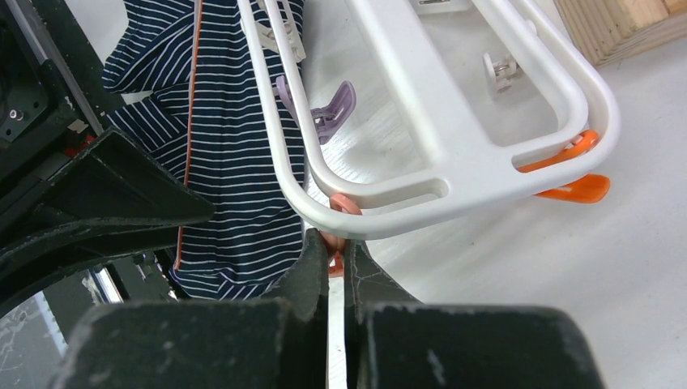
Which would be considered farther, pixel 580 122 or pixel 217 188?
pixel 217 188

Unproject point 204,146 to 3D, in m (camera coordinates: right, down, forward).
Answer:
(-0.109, -0.039, 0.278)

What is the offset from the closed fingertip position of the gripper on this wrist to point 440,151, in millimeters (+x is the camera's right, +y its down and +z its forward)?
(38, -33, -20)

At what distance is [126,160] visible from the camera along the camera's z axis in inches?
8.47

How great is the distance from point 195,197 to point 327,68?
0.134m

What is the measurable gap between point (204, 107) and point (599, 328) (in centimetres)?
31.1

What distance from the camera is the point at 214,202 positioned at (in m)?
0.273

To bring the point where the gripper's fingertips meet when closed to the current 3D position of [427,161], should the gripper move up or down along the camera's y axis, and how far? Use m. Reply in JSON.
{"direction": "up", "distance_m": 0.030}

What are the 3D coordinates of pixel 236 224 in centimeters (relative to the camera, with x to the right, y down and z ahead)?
(-7.9, 2.1, 26.3)

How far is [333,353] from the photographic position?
3.58 inches

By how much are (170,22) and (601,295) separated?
370mm

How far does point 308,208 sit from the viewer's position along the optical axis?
11.9 cm

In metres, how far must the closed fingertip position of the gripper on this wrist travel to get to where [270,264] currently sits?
0.120

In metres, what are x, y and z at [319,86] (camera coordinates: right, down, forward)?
(-0.017, -0.083, 0.265)

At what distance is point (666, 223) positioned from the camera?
0.669 feet

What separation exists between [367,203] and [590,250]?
17.0cm

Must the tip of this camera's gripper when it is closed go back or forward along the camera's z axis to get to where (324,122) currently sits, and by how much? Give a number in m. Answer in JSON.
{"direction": "forward", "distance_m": 0.046}

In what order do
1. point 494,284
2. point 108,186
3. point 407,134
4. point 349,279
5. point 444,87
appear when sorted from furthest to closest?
point 407,134 > point 494,284 > point 108,186 > point 444,87 > point 349,279

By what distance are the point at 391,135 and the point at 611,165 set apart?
0.137 metres

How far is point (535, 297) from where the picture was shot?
0.716ft

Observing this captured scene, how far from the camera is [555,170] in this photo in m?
0.124

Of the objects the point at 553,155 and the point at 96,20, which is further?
the point at 96,20

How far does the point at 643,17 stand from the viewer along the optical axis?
6.65 inches

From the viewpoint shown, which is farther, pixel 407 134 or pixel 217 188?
pixel 217 188

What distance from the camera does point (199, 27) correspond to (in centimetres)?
27.5

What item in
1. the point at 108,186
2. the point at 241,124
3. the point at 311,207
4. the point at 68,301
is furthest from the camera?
the point at 68,301

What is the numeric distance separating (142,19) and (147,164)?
0.516 ft
